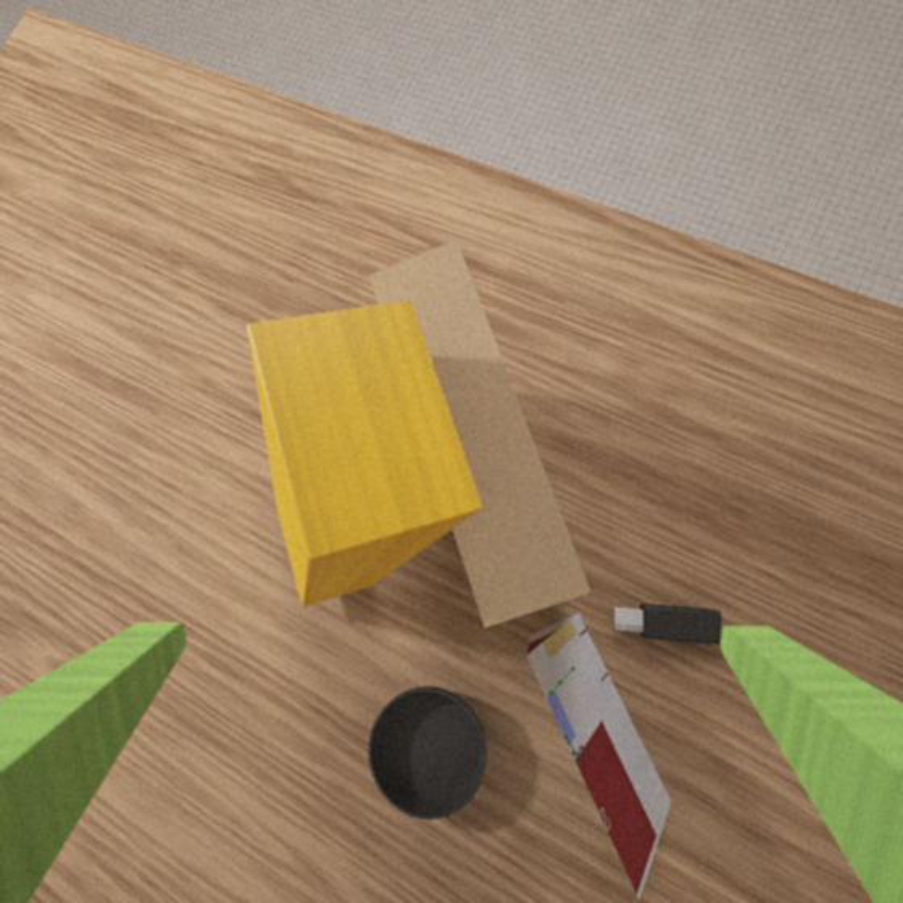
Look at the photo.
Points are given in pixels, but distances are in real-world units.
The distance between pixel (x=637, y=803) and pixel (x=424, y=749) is 11.7 centimetres.
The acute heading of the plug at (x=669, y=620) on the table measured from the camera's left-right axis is 4°.
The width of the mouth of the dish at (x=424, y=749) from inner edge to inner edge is 6.3 centimetres.
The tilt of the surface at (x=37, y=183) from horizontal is 0°.
